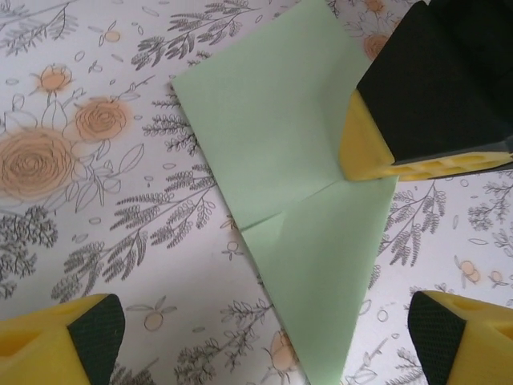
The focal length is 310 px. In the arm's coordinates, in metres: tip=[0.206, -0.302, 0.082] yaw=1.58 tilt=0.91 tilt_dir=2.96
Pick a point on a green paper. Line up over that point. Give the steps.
Green paper: at (272, 136)
Where the gripper would land: (234, 319)
Gap right in the picture ≈ 0.020 m
Gap up in the picture ≈ 0.101 m
Picture right, in the arm's axes = (cos(yaw), sin(yaw)) = (cos(1.58), sin(1.58)) = (-0.009, 1.000)
Picture up, in the arm's axes = (-sin(yaw), cos(yaw)) = (-1.000, -0.009)
Move = gap right × picture right + gap up × picture up = 0.020 × (-0.009, 1.000) + 0.101 × (-1.000, -0.009) = (-0.101, 0.019) m
New position = tip + move = (0.206, -0.302) + (-0.101, 0.019) = (0.105, -0.283) m
Length of the move = √((-0.101)² + 0.019²) = 0.103 m
Lined up to begin with (within 0.02 m)? 0.103 ≥ 0.02, so no
